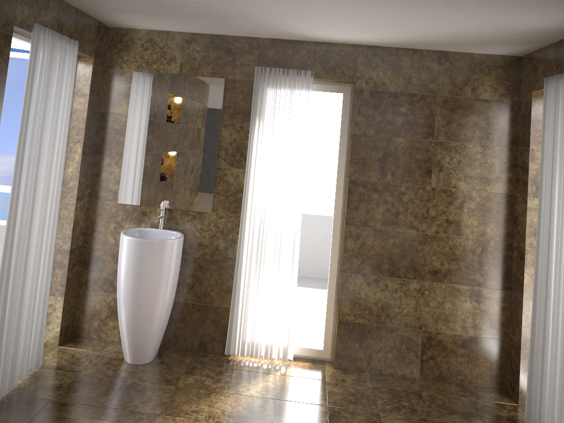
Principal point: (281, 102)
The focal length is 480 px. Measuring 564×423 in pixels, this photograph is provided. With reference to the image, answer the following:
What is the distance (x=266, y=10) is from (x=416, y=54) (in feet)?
4.53

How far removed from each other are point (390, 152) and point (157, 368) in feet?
7.59

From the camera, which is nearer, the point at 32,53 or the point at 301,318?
the point at 32,53

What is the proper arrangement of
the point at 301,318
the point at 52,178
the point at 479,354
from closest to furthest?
the point at 52,178 < the point at 479,354 < the point at 301,318

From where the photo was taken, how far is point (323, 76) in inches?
150

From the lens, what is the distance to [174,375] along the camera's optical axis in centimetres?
329

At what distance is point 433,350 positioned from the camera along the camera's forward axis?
3565 millimetres

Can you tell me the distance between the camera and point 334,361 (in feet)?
11.8

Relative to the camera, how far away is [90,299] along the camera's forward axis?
3.78m

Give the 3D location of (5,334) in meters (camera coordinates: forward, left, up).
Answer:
(2.83, 1.64, -1.38)

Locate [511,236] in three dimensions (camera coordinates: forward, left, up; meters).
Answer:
(3.60, -1.74, -1.01)

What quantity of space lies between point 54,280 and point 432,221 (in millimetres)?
2911

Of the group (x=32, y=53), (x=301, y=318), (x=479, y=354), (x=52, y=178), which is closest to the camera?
(x=32, y=53)

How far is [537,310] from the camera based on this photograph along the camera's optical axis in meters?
3.07

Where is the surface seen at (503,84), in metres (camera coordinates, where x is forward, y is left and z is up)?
(3.71, -1.72, 0.14)

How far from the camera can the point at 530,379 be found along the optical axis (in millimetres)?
3032

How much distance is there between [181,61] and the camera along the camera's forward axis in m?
3.90

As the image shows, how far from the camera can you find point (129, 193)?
12.6 feet

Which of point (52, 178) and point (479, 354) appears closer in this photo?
point (52, 178)

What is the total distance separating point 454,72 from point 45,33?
116 inches

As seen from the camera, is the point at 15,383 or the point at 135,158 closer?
the point at 15,383

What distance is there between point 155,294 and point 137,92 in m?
1.56

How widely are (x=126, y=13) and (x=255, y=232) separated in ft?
6.31
